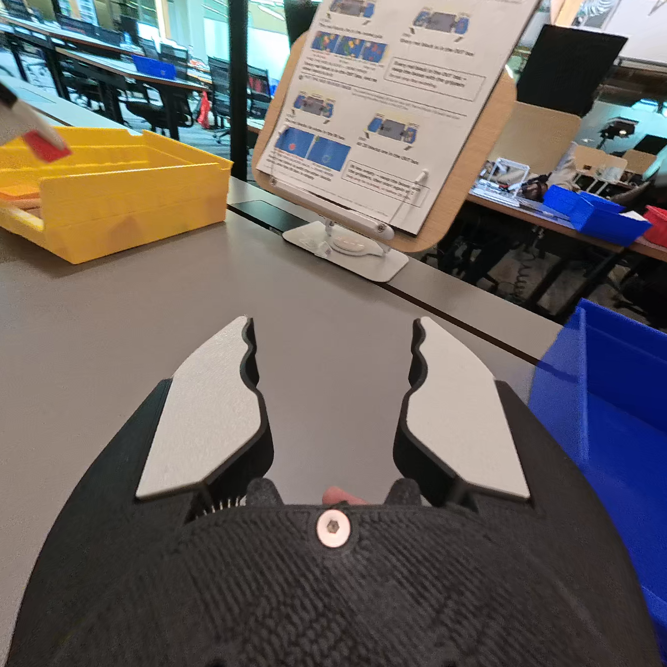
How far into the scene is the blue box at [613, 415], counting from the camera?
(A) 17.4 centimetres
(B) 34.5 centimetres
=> (B) 34.5 centimetres
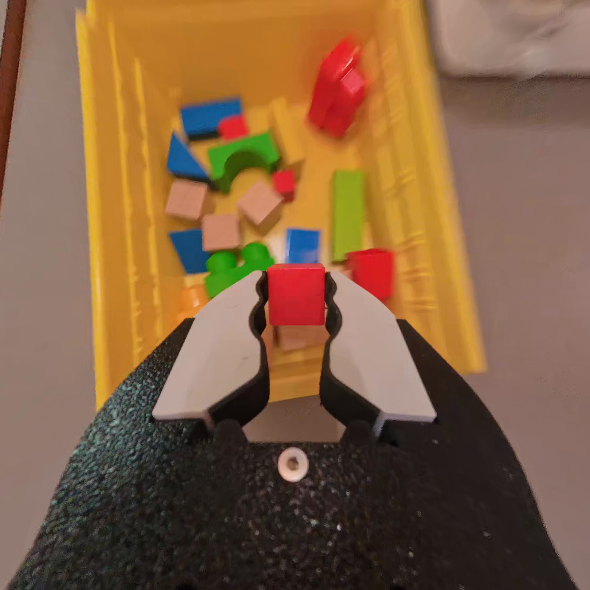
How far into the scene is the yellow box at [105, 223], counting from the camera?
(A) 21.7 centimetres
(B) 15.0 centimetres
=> (B) 15.0 centimetres
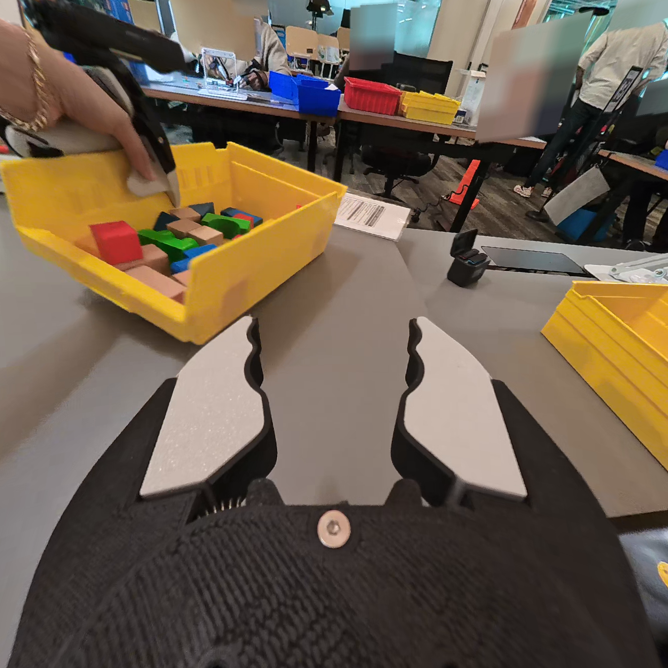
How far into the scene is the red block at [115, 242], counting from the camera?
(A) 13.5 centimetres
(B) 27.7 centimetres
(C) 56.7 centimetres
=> (B) 27.7 centimetres
